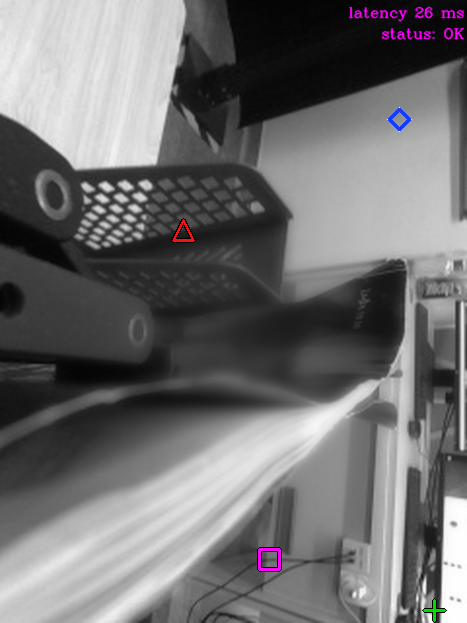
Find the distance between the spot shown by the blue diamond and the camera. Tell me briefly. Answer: The spot shown by the blue diamond sits about 1.64 m away.
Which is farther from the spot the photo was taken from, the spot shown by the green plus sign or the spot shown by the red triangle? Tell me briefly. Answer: The spot shown by the green plus sign is the more distant one.
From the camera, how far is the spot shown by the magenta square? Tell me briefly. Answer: It's roughly 1.32 m from the lens.
